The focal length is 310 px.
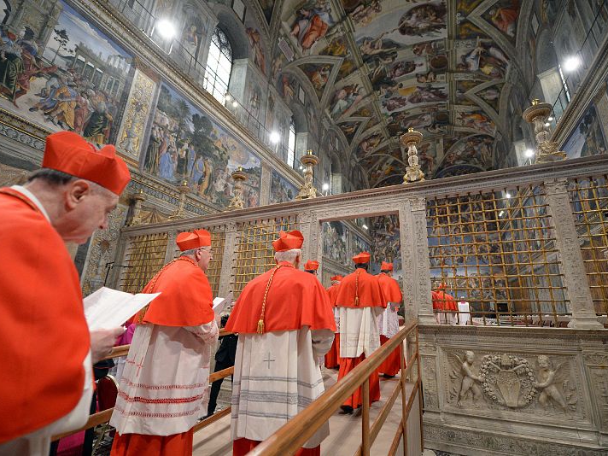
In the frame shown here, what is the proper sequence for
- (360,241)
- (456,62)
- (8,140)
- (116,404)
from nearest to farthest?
(116,404) < (8,140) < (456,62) < (360,241)

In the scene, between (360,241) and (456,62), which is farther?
(360,241)

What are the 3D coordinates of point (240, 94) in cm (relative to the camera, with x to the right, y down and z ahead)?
(-272, -579, 1346)

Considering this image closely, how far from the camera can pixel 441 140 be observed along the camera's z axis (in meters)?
25.4

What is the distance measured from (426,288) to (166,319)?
3724 mm

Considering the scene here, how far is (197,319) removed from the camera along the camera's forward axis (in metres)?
2.41

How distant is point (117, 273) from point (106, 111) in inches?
174

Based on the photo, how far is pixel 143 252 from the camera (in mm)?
8310

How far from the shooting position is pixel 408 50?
17902 millimetres

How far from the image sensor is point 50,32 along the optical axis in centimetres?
756

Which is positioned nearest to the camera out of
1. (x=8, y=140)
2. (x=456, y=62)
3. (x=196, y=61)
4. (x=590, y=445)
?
(x=590, y=445)

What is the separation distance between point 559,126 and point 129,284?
1492cm

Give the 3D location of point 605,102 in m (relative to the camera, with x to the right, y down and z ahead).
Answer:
(8.13, -3.39, 7.92)

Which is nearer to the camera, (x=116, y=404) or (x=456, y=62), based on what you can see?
(x=116, y=404)

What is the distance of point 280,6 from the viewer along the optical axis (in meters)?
14.6

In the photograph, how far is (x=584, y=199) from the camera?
3.97 metres

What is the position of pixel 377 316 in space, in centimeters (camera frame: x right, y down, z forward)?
(126, 151, 520)

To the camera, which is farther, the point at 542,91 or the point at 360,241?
the point at 360,241

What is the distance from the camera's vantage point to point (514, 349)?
389 centimetres

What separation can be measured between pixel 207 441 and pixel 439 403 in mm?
2978

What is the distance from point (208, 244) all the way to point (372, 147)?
2483cm

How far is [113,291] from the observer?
50.3 inches

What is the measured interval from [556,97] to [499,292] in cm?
1276
